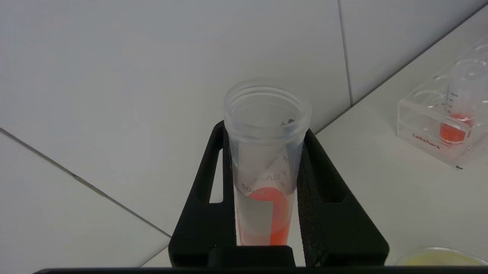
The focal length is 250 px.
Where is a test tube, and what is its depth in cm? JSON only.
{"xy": [466, 90], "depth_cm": 25.6}
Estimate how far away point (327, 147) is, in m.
0.409
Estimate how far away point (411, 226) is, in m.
0.296
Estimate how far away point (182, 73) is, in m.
0.279
